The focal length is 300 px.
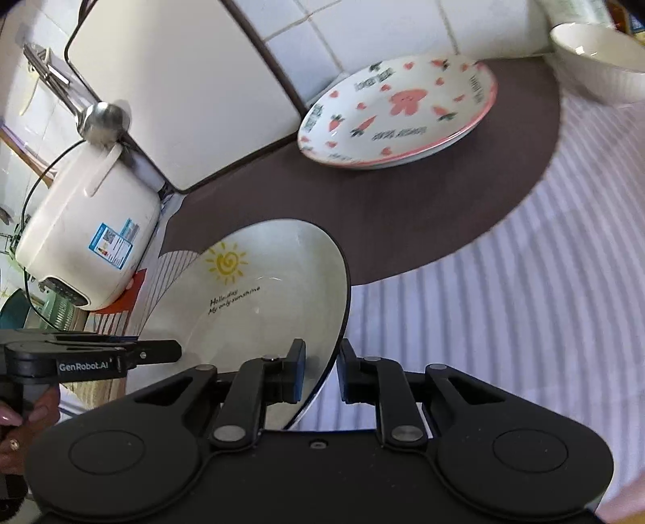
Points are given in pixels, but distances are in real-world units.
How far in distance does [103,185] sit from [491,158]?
482 mm

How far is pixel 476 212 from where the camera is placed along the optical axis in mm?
178

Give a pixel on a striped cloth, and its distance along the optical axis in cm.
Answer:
[503, 322], 13.8 cm

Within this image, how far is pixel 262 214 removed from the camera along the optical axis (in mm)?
305

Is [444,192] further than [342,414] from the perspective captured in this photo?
Yes

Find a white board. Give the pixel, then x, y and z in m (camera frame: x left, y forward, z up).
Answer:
(181, 93), at (0.177, 0.308, 0.241)

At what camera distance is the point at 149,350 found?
6.99 inches

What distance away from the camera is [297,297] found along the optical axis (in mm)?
188

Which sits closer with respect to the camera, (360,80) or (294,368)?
(294,368)

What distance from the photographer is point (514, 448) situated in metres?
0.044

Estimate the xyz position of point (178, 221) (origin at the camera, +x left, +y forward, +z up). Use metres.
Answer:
(0.209, 0.414, 0.085)

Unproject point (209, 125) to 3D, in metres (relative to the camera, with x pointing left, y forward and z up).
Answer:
(0.145, 0.348, 0.206)

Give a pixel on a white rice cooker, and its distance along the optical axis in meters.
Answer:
(84, 238), 0.322 meters

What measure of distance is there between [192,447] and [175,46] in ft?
1.313

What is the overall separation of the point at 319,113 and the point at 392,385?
306mm

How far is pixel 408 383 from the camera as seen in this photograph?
0.086m

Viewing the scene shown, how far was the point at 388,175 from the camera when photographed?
23.9 cm

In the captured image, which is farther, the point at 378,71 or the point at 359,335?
the point at 378,71

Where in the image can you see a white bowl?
[600, 60]

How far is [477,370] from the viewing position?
0.135 meters

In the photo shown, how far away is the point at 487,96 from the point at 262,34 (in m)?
0.273
